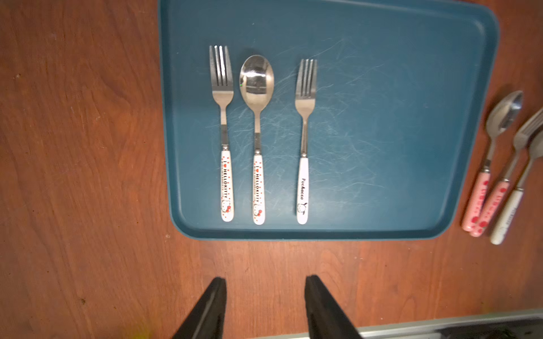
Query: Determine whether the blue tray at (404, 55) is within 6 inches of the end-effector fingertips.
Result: no
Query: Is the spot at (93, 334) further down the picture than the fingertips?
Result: yes
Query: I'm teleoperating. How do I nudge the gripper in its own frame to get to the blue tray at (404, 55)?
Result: 6.3 inches right / 3.9 inches up / 7.6 inches forward
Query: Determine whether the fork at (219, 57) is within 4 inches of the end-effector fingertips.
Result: no
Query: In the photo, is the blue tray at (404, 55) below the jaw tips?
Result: no
